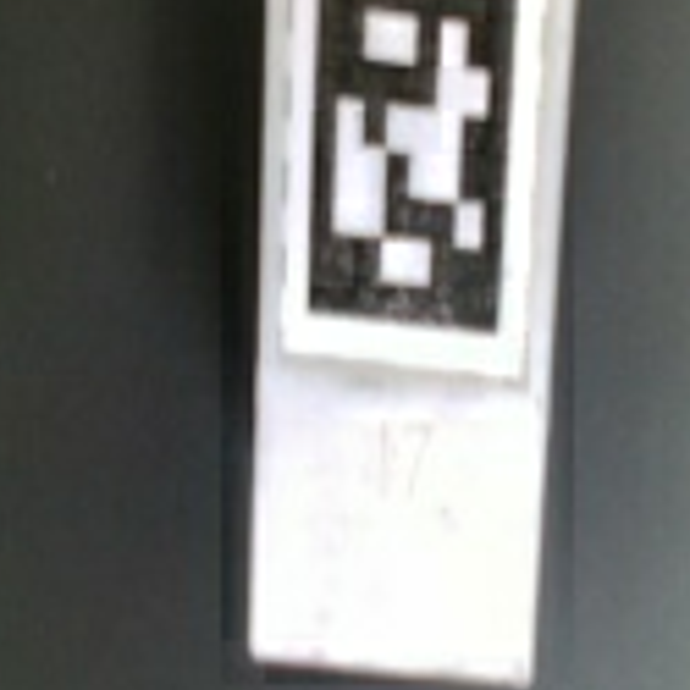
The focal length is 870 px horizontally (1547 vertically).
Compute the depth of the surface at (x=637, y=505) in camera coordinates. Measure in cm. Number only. 12.2
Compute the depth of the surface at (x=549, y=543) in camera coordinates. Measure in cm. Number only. 12.2
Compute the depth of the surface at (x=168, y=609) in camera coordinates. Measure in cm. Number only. 12.3
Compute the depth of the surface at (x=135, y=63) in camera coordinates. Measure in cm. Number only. 11.5
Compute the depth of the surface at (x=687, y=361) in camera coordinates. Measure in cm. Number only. 12.0
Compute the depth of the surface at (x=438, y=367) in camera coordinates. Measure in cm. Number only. 8.9
